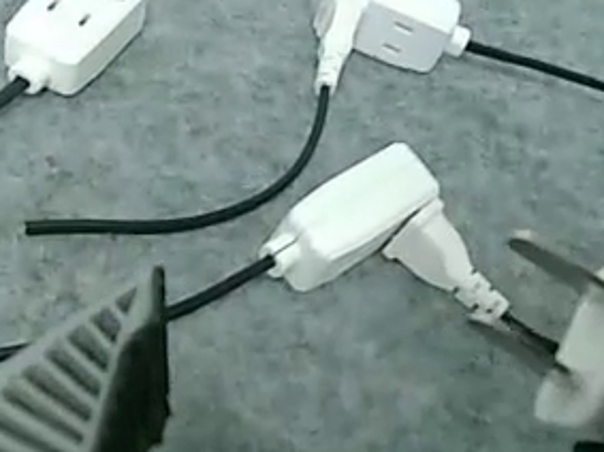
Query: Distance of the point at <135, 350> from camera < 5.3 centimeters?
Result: No
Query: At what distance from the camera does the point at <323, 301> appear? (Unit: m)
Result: Roughly 0.262 meters
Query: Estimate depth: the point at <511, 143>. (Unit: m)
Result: Roughly 0.318 meters
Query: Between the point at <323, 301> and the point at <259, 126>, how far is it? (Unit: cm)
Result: Roughly 6.4 centimeters
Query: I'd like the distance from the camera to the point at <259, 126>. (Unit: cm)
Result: Roughly 29.5 centimeters
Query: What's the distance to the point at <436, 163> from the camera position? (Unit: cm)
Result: Roughly 30.5 centimeters
